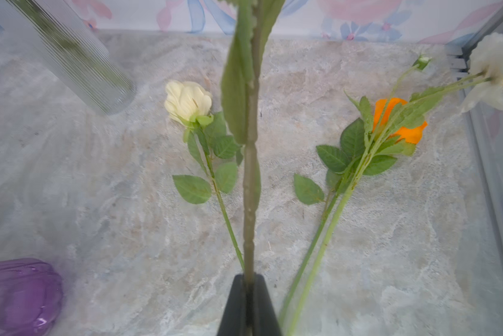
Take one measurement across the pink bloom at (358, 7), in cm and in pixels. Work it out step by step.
Physical span ≈ 12.5 cm
Edge pixels: (320, 7), (397, 7)
Span in pixels = 397 - 320 = 77 px
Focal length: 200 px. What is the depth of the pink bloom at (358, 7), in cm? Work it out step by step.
Depth = focal length × physical span / span in pixels = 200 × 12.5 / 77 = 32.5 cm
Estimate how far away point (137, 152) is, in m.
0.326
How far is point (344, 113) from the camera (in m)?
0.324
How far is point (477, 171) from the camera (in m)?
0.283
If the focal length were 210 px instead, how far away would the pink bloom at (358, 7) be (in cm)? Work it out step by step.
Depth = focal length × physical span / span in pixels = 210 × 12.5 / 77 = 34.1 cm
